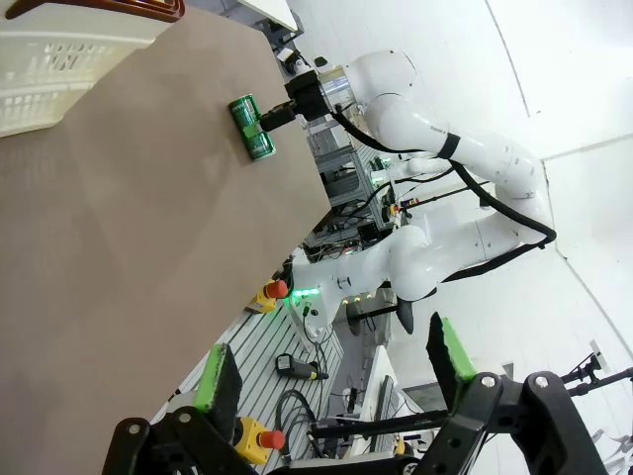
depth at the spot at pixel (338, 334) = 3.32 metres
the spot at pixel (331, 112) depth from viewpoint = 0.66 metres
closer to viewer the spot at pixel (367, 324) vs the spot at pixel (299, 150) = the spot at pixel (299, 150)
the spot at pixel (592, 99) camera distance = 3.11 metres
